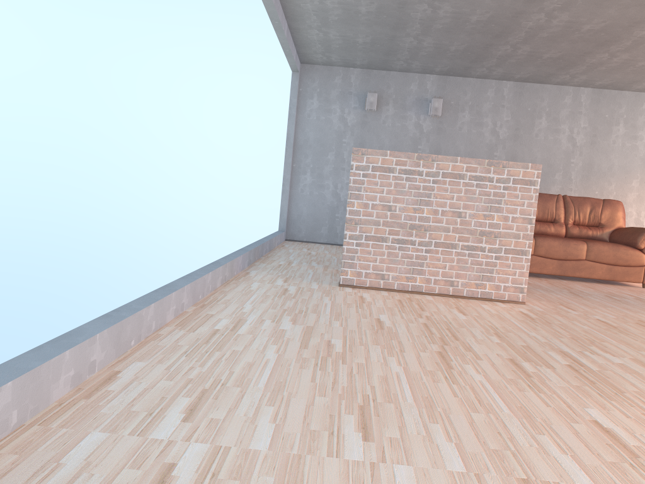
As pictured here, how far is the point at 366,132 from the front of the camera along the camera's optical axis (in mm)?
7777

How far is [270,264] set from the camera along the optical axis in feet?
17.1

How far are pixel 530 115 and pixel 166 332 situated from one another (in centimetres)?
662

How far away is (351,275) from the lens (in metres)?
4.26

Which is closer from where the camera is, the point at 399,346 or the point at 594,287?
the point at 399,346

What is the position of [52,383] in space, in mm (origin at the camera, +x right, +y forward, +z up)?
(-784, 1623, -411)

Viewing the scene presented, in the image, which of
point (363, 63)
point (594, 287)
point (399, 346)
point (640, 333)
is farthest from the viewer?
point (363, 63)

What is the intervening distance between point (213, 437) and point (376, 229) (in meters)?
2.88

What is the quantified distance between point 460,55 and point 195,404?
5.93 m

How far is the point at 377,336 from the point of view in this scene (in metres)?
2.80

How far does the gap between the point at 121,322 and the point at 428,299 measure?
2492 millimetres

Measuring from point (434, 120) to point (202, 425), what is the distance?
680cm

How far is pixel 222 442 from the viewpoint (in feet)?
4.86

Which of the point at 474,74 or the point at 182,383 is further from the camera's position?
the point at 474,74

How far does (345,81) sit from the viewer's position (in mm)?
7736

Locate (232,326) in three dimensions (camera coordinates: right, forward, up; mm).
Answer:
(-442, 2731, -414)

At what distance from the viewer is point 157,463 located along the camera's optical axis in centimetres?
134

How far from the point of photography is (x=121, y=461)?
134 centimetres

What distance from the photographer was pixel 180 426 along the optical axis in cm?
156

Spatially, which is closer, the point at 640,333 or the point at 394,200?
the point at 640,333

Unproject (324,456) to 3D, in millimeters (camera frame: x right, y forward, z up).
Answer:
(6, 1458, -560)

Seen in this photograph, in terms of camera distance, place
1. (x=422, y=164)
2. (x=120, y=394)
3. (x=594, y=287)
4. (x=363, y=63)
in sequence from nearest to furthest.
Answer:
(x=120, y=394), (x=422, y=164), (x=594, y=287), (x=363, y=63)

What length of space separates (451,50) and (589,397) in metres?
5.11
